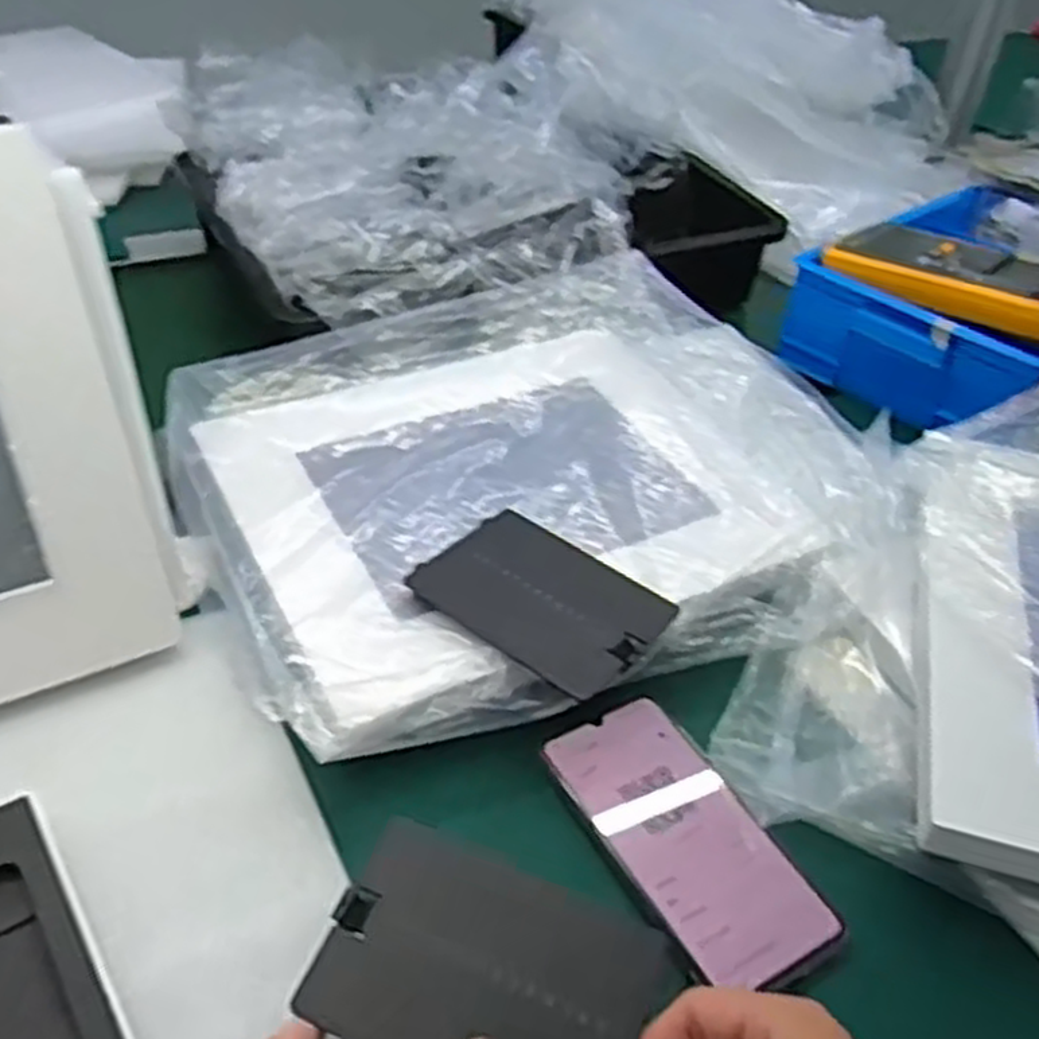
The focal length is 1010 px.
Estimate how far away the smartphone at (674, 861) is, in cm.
46.1
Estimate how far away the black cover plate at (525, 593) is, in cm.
51.2
